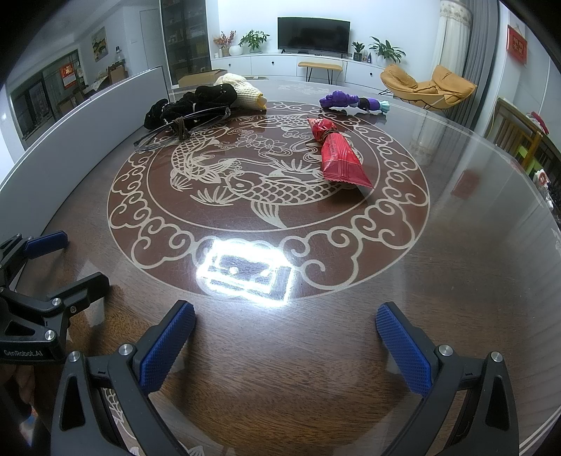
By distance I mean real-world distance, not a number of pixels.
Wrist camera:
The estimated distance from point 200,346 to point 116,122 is 0.357 m.
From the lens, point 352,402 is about 0.086 m away.
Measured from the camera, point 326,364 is 0.099 m away.
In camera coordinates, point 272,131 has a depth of 0.241 m.
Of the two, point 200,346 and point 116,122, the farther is point 116,122.
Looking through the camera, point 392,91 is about 1.323 m away.
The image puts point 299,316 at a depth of 0.116 m.
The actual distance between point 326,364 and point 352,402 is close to 0.027 m.
